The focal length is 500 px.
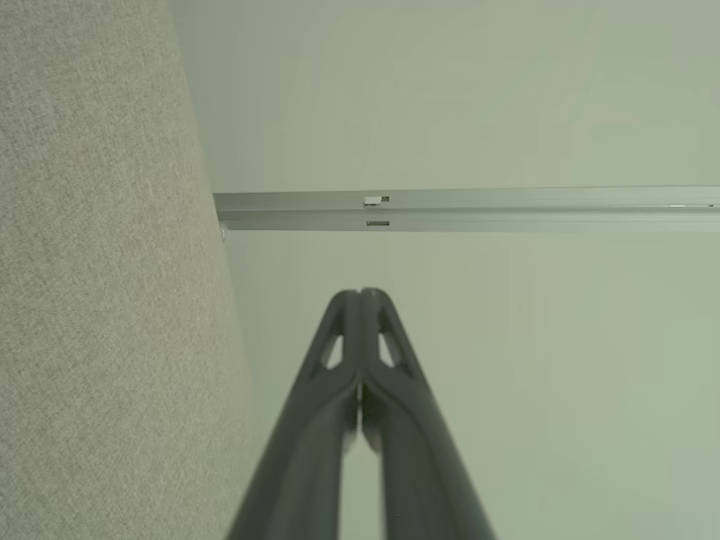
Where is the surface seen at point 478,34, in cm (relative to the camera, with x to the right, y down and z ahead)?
(12.7, -25.2, 53.9)

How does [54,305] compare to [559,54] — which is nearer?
[54,305]

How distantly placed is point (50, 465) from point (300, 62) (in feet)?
1.66

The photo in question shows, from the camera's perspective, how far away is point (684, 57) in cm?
52.8

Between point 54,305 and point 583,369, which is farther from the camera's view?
point 583,369

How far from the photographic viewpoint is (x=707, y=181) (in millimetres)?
593

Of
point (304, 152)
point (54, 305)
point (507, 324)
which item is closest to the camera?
point (54, 305)

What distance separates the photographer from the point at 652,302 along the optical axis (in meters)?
0.69

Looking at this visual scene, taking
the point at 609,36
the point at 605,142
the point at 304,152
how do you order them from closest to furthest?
the point at 609,36 < the point at 605,142 < the point at 304,152

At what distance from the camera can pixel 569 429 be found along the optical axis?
0.81 metres

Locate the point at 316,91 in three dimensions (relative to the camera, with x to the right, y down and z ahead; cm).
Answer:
(-5.3, -21.5, 60.0)

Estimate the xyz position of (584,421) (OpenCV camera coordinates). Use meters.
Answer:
(0.359, 0.245, 0.797)

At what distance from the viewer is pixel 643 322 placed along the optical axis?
700 mm

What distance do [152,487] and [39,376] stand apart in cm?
12.0

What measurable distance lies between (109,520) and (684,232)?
0.69 metres

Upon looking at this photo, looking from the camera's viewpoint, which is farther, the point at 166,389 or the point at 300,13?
the point at 300,13

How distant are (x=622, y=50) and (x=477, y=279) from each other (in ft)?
1.05

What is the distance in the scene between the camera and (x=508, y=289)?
2.303 feet

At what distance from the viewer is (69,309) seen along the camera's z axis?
214 millimetres

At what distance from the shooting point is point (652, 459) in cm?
81.8

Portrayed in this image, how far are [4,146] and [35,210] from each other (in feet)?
0.09

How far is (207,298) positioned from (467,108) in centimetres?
38.3

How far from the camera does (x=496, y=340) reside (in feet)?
2.45
